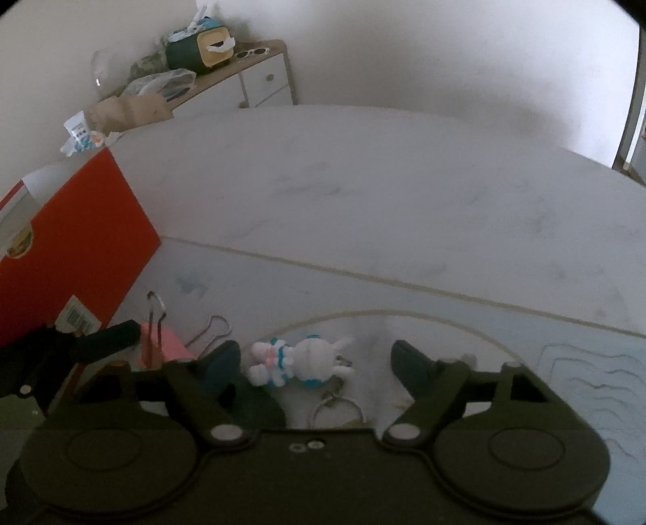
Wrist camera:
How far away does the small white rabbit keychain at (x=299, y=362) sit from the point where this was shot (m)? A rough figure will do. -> 0.15 m
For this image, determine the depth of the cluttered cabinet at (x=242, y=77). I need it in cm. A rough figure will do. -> 71 cm
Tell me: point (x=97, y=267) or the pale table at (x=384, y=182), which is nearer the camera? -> point (x=97, y=267)
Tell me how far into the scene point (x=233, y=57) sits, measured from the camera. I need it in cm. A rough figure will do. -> 80 cm
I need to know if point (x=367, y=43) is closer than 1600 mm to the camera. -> yes
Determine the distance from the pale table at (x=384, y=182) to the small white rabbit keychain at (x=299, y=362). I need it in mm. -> 185 mm
